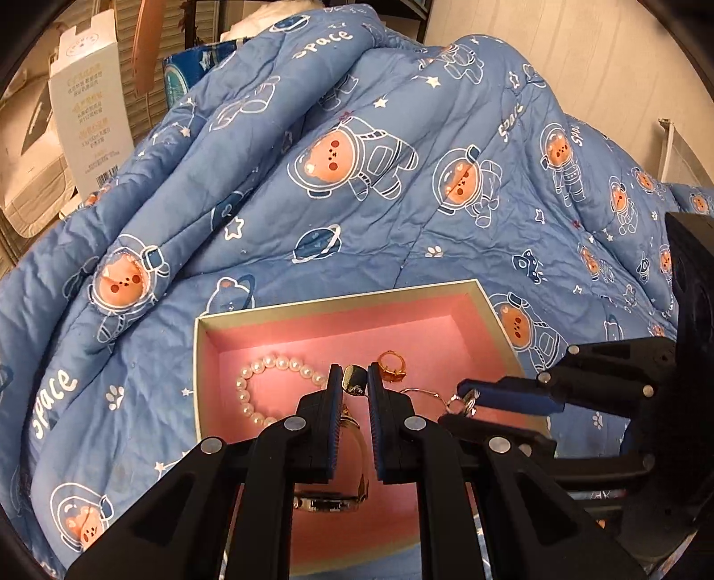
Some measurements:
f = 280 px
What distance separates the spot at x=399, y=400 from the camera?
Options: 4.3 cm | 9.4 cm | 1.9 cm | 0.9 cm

9.4 cm

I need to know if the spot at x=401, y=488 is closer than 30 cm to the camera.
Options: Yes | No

Yes

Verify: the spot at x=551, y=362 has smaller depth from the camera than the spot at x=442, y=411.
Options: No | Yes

No

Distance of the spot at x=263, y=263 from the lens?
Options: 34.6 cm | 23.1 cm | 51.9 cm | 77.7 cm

23.1 cm

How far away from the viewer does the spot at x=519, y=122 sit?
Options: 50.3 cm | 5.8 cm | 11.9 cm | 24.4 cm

24.4 cm

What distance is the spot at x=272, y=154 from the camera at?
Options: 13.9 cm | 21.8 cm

21.8 cm

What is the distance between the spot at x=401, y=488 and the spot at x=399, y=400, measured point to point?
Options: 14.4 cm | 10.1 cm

10.1 cm

